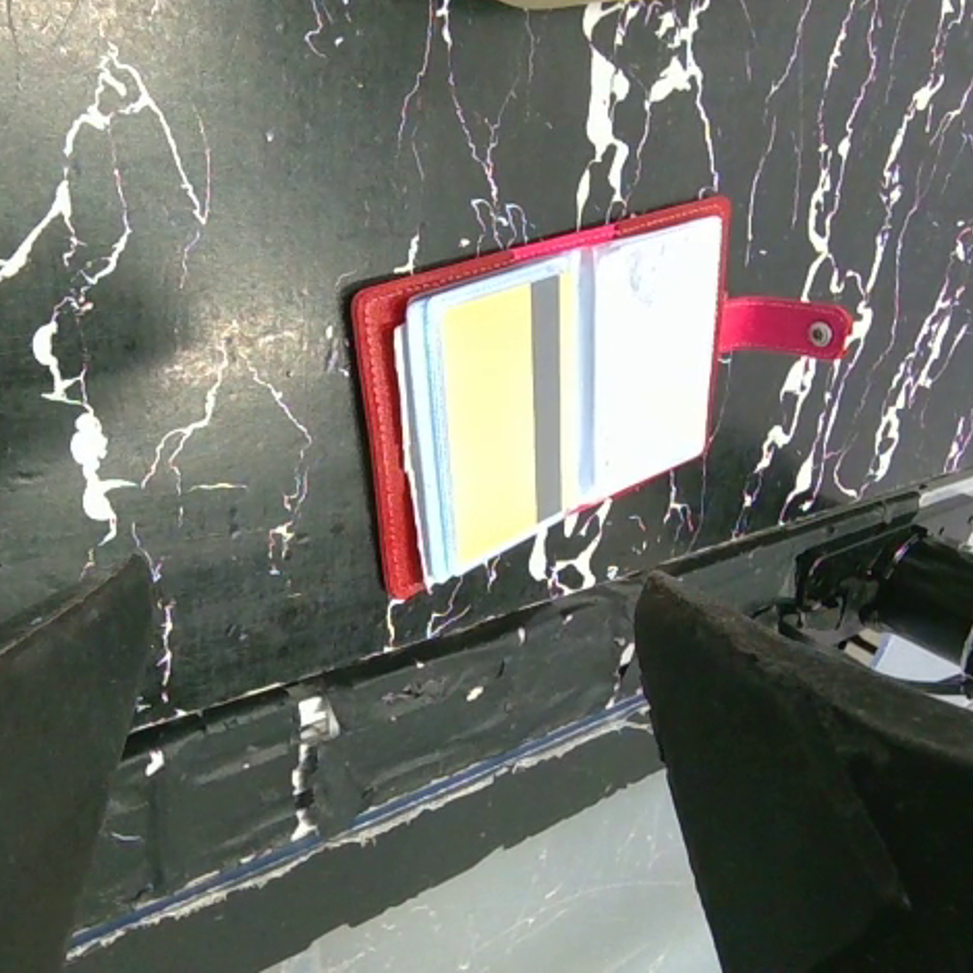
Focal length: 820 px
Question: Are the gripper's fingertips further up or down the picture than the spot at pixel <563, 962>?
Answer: Up.

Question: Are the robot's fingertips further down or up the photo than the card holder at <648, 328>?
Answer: Down.

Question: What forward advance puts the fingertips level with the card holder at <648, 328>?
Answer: Roughly 5.6 inches.

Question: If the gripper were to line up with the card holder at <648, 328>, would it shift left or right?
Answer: Right.

